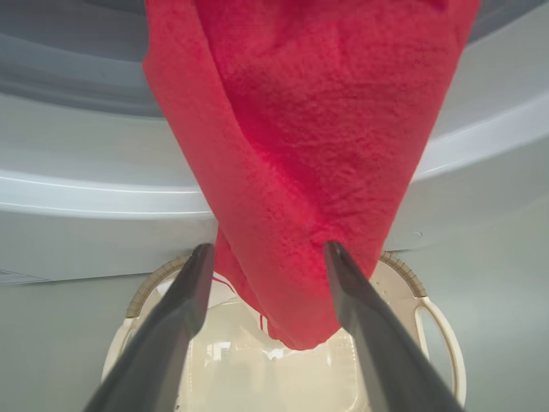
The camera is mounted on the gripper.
depth to the spot at pixel x=188, y=200 = 6.6 inches
the spot at pixel x=545, y=349 distance from lens = 16.2 inches
camera range to the spot at pixel x=0, y=180 = 5.2 inches
